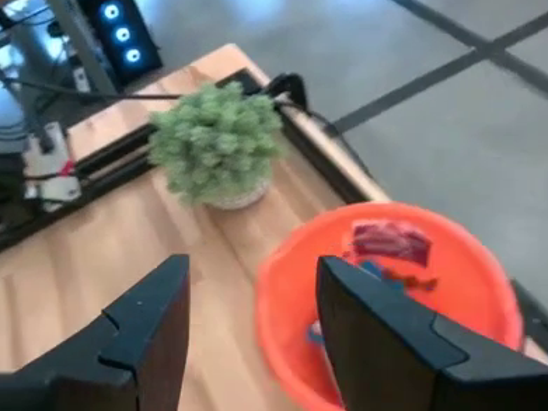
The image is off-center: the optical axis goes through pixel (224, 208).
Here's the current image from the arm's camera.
Question: In m, what is the displacement from the camera's optical center to the fuzzy plant? Use the axes x forward, y left, z up.
Answer: (0.471, 0.009, 0.063)

